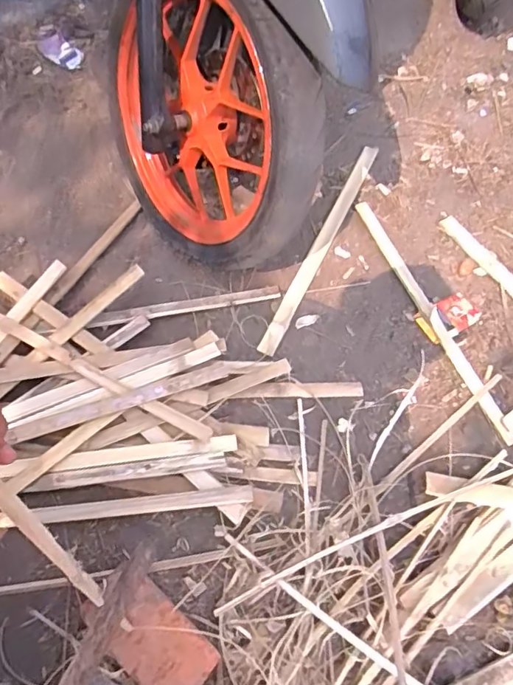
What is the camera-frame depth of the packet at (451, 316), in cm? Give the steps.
Opposite edges: (423, 333), (472, 304)
Physical size parallel to the image plane ≈ 10.0 cm
Size in the image = √((472 - 423)² + (333 - 304)²) = 57 px
Focal length ≈ 530 px
Depth = focal length × physical size / size in the image = 530 × 10.0 / 57 = 93.0 cm
